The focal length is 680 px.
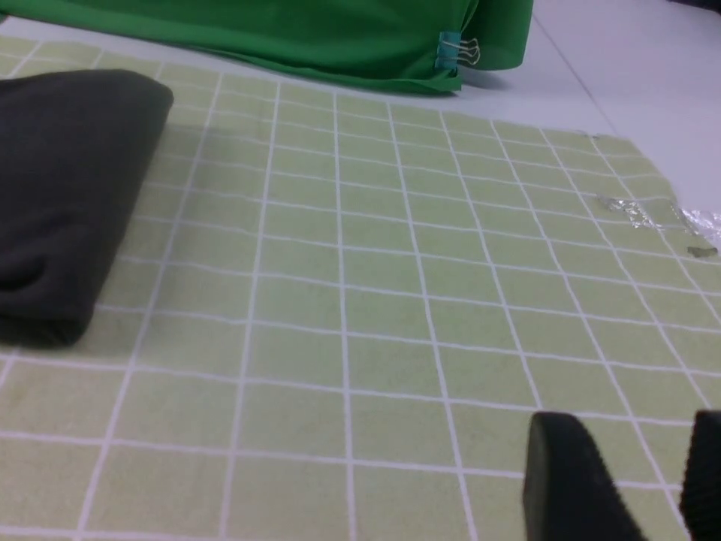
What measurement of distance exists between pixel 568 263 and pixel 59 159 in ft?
1.046

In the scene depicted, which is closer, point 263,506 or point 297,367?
point 263,506

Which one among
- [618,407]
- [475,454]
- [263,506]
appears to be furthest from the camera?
[618,407]

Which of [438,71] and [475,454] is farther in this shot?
[438,71]

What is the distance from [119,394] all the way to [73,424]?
0.023 metres

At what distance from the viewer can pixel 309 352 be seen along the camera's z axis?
0.342m

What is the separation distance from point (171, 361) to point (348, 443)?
0.300 feet

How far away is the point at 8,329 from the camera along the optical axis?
31.7 centimetres

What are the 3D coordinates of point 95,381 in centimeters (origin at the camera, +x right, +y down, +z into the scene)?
(-11.6, 4.8, 30.3)

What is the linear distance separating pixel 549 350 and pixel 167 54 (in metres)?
0.434

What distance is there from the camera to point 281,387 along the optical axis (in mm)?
319

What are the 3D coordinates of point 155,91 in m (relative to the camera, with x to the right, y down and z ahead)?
(-0.138, -0.120, 0.469)

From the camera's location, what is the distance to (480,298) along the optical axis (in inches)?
16.06

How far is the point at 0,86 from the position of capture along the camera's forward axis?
43.0 cm

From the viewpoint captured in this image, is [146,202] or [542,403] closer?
[542,403]

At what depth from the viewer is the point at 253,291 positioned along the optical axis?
373 millimetres

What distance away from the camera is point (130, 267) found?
0.371m

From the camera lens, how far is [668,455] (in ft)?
1.078

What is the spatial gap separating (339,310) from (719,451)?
0.288m

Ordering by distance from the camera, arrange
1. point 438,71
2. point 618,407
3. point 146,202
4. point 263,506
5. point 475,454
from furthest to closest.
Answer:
point 438,71, point 146,202, point 618,407, point 475,454, point 263,506

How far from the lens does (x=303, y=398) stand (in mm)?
316

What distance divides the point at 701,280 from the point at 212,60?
1.466 feet

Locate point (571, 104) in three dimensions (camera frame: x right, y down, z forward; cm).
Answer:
(22.3, -17.5, 71.6)
